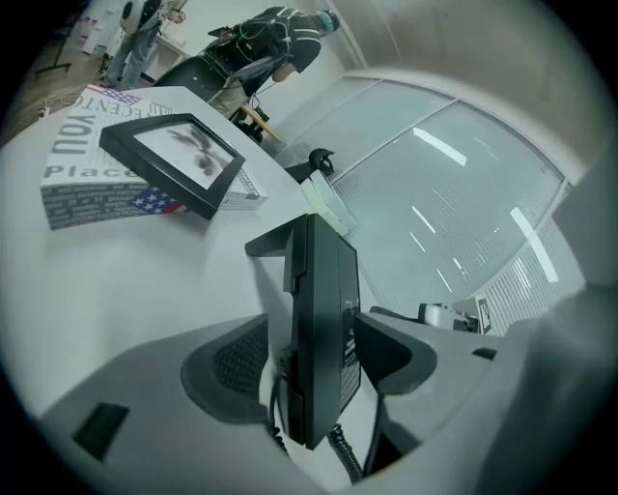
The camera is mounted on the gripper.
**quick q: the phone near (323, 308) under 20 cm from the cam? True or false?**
True.

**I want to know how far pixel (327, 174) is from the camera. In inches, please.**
41.4 in.

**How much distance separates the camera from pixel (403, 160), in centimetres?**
82.2 cm.

